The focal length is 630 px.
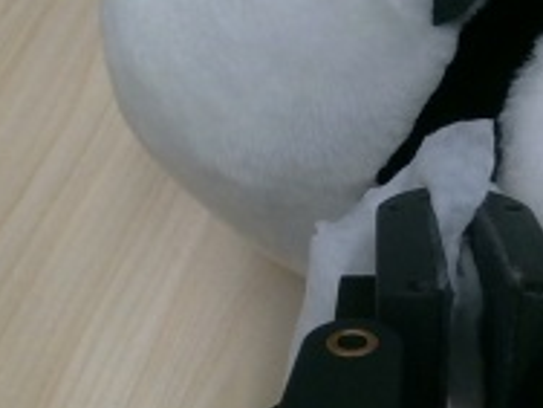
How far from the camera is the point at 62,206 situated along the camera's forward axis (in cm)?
26.2

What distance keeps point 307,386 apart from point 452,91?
78mm

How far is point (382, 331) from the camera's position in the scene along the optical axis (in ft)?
0.232

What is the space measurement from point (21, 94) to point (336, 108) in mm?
205

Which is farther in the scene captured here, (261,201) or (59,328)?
(59,328)

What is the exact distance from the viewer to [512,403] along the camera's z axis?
0.071m

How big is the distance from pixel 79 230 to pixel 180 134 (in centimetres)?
13.3

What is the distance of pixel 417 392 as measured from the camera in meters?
0.075

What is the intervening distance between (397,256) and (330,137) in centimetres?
4.7

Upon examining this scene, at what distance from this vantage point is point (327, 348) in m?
0.069

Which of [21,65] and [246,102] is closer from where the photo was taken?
[246,102]

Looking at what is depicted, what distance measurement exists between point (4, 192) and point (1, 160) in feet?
0.048

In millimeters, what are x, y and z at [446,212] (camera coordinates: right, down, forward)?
(26, 1, 91)

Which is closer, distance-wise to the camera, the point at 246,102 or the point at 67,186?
the point at 246,102

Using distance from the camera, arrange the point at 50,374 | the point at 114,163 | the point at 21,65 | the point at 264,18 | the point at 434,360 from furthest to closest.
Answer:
the point at 21,65
the point at 114,163
the point at 50,374
the point at 264,18
the point at 434,360

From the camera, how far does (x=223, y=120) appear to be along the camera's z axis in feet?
0.423

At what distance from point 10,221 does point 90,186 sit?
33 mm

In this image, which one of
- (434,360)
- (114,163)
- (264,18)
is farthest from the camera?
(114,163)

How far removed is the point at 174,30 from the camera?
13.0 cm

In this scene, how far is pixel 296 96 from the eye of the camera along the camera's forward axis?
12.1cm

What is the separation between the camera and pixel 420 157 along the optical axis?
0.097 meters

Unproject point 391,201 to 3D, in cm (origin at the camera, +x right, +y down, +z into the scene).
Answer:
(1.8, 0.0, 9.5)

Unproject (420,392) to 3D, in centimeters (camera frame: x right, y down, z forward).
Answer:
(1.8, 2.3, 7.5)
